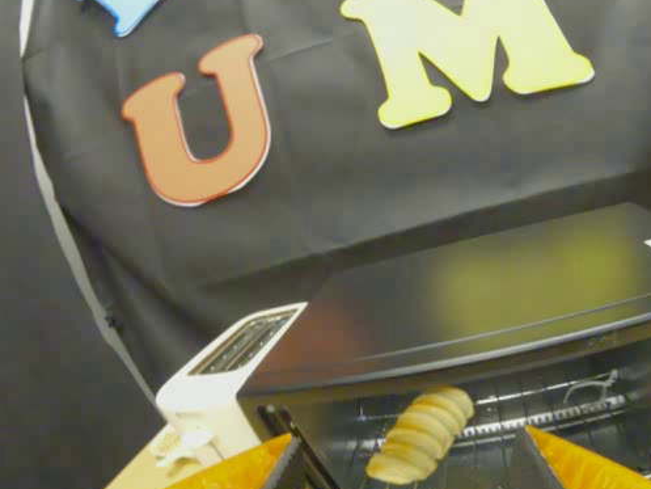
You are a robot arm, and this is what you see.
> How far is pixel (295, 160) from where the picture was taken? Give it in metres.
0.67m
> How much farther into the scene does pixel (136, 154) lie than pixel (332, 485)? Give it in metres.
0.52m
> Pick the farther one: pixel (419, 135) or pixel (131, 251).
pixel (131, 251)
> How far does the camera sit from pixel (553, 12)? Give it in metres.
0.52m
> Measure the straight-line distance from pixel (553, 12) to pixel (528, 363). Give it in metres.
0.66m
